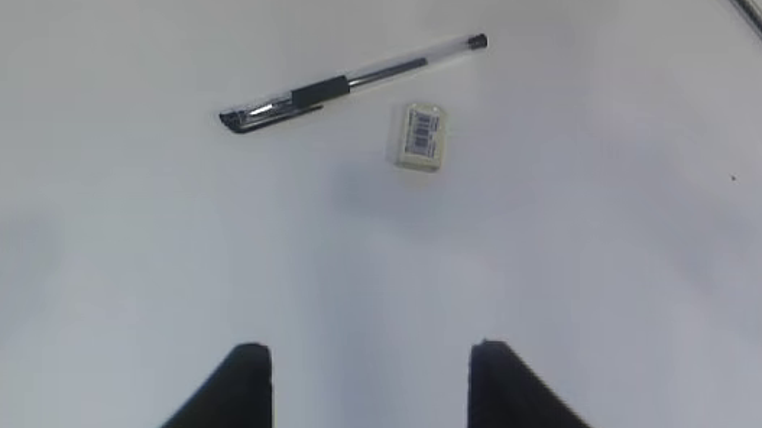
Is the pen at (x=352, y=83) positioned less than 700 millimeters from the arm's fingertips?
yes

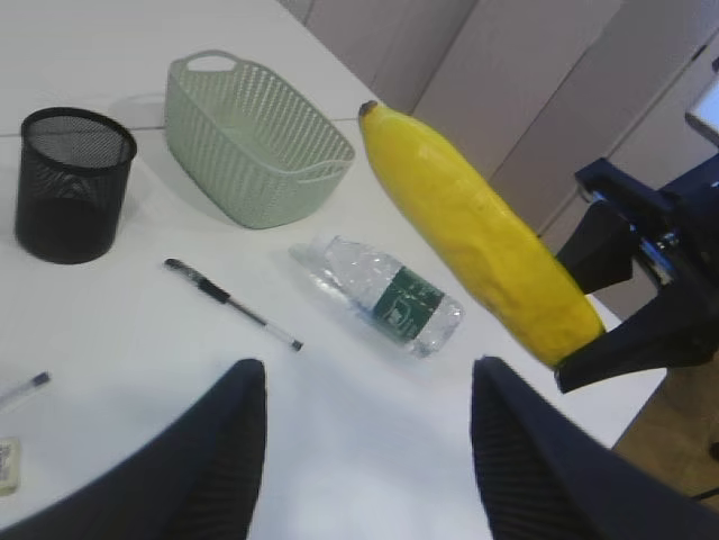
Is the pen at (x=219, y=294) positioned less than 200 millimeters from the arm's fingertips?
no

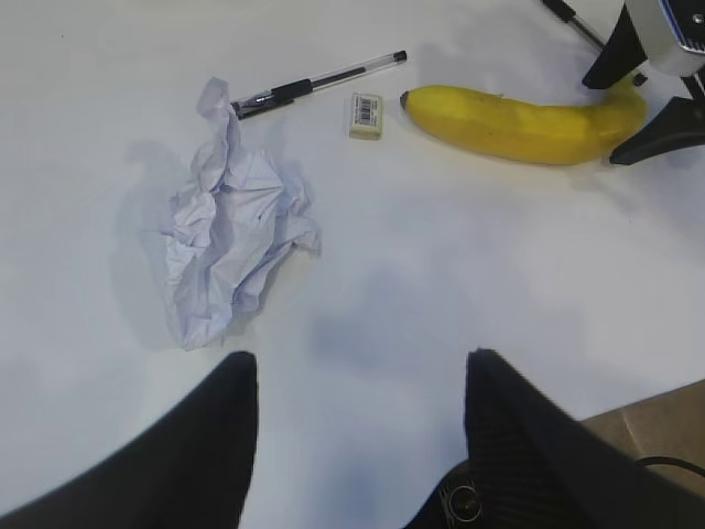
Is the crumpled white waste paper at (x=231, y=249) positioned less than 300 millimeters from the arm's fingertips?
yes

